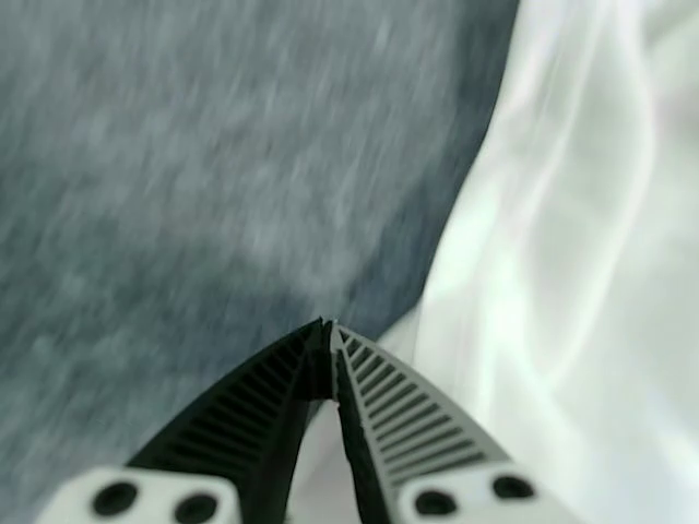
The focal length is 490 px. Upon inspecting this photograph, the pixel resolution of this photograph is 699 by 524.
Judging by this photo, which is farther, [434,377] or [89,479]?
[434,377]

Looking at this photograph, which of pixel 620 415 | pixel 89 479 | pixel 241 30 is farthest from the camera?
pixel 620 415

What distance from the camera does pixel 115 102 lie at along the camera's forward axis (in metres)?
0.12

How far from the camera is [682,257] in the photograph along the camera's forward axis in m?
0.14

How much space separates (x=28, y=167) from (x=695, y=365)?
188mm

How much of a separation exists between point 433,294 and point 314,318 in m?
0.03

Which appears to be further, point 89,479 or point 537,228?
point 537,228

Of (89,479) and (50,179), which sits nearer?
(89,479)

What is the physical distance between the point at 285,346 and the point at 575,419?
0.291ft

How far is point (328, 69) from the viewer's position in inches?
4.98

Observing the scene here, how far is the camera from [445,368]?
0.14 m

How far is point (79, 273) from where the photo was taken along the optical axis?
12.8 cm

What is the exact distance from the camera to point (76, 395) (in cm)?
13.3

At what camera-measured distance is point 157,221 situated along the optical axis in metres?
0.13

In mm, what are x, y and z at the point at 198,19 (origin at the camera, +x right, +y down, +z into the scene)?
(-37, -60, 123)

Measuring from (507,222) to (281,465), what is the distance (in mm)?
86

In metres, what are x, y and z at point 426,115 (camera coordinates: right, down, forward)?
(0.020, -0.039, 0.131)

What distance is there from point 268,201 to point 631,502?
0.14m

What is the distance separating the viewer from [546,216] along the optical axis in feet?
0.45

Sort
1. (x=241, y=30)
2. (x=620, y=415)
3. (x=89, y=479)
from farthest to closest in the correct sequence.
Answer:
(x=620, y=415) > (x=241, y=30) > (x=89, y=479)

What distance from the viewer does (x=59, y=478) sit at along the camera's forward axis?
136 millimetres

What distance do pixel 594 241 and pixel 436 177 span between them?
1.93 inches

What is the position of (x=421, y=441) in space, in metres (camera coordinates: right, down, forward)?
(0.012, 0.031, 0.086)
